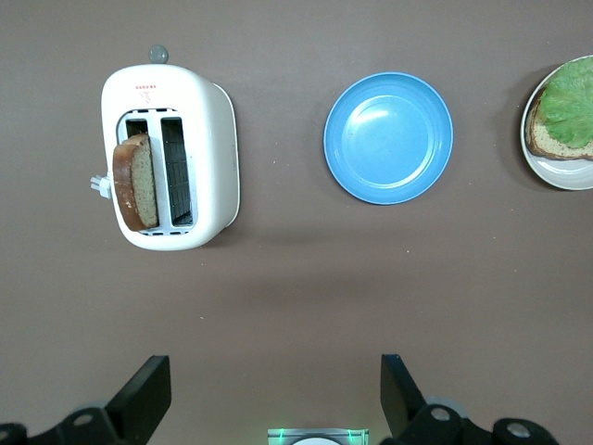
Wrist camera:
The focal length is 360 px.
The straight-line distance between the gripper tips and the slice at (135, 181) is thirty centimetres.
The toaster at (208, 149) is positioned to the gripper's left.
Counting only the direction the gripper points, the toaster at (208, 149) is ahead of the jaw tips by twenty-seven centimetres.
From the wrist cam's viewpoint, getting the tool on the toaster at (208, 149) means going up.
